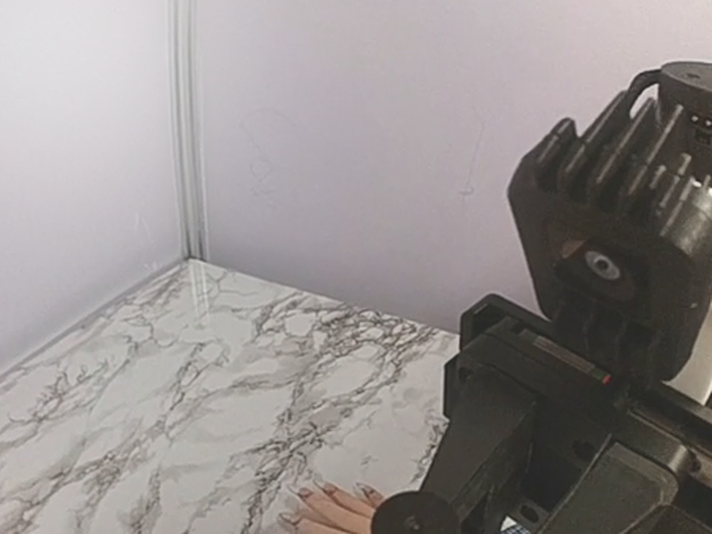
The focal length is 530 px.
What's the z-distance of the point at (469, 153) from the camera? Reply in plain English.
Approximately 0.644 m.
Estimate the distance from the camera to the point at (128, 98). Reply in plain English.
I'd estimate 0.700 m.
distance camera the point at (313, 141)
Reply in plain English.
I'd estimate 0.736 m.
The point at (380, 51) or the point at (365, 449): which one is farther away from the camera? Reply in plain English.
The point at (380, 51) is farther.
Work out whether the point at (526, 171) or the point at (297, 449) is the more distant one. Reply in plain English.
Looks like the point at (297, 449).
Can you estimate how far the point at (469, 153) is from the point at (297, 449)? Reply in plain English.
Roughly 0.403 m in a straight line.
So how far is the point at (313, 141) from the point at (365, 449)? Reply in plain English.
Around 0.431 m, point to point.
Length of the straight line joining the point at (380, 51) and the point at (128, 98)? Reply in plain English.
roughly 0.363 m
